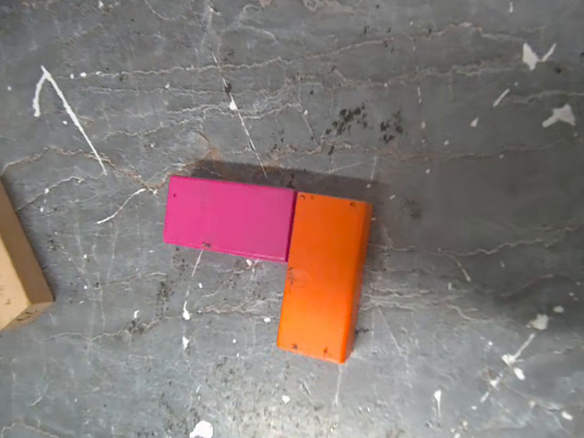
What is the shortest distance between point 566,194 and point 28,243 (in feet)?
0.861

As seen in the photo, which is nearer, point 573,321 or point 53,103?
point 573,321

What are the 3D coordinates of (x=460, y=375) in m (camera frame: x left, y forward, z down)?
(-0.067, 0.167, 0.058)

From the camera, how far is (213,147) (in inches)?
8.45

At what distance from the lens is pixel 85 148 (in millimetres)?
245

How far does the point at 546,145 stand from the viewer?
0.158m

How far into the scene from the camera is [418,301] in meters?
0.174

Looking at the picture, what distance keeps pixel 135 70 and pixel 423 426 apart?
0.672 ft

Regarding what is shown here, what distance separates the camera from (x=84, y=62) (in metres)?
0.247

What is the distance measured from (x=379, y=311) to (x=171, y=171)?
0.117 metres

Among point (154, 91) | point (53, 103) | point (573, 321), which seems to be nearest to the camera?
point (573, 321)

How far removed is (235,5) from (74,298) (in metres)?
0.159

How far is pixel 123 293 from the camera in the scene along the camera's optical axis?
9.11 inches

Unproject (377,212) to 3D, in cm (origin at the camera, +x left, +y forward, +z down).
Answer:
(-3.6, 18.3, -0.2)

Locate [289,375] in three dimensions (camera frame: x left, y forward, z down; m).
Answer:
(0.000, 0.195, 0.064)

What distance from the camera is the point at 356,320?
178 millimetres

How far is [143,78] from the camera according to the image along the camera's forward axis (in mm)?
232

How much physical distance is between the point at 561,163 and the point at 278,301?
0.126m

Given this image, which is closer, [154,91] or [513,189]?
[513,189]

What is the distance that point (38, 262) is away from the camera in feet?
0.832

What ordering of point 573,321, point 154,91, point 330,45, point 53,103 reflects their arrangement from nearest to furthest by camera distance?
1. point 573,321
2. point 330,45
3. point 154,91
4. point 53,103

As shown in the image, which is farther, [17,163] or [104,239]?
[17,163]

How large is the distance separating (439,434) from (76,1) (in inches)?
10.39
